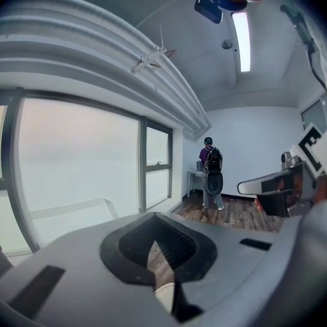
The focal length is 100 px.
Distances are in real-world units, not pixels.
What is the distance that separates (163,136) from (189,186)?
166.5 cm

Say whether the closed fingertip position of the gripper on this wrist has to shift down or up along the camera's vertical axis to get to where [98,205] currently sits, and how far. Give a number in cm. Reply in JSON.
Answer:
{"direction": "down", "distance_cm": 49.6}

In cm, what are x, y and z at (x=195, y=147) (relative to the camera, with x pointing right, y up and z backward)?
(101.5, 50.9, -295.2)

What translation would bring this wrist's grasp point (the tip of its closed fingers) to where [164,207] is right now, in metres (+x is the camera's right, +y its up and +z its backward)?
(0.047, -0.851, -1.777)

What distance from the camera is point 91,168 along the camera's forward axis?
96.4cm

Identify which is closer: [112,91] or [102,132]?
[112,91]

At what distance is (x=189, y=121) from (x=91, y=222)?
111.49 inches

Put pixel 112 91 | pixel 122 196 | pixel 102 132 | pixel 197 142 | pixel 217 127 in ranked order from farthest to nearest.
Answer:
pixel 197 142 → pixel 217 127 → pixel 122 196 → pixel 102 132 → pixel 112 91

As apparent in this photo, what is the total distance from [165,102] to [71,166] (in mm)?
1662

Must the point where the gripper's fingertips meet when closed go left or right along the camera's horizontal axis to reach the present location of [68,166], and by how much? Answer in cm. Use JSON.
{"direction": "left", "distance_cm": 100.2}

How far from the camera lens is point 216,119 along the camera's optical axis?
99.98 inches

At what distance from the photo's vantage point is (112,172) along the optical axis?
3.904 ft

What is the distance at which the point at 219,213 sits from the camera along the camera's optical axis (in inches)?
67.94

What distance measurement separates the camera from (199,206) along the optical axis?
210.0 centimetres

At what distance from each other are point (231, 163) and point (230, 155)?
8.23 inches

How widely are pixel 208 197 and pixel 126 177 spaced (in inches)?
68.31

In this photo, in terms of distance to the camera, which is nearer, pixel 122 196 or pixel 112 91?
pixel 112 91

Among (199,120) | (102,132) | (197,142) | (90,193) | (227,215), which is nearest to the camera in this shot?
(90,193)

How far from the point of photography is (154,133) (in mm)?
1827

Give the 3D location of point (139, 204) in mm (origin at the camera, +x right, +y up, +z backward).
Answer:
(-414, -721, -1584)

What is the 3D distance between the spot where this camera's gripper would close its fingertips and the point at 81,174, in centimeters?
119.5

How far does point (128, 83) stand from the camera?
92.4 cm

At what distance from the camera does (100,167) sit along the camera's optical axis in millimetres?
1057

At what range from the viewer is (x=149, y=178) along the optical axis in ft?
5.875

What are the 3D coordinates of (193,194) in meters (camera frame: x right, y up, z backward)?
(0.903, -0.929, -2.790)

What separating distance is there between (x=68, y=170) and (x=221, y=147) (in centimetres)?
321.7
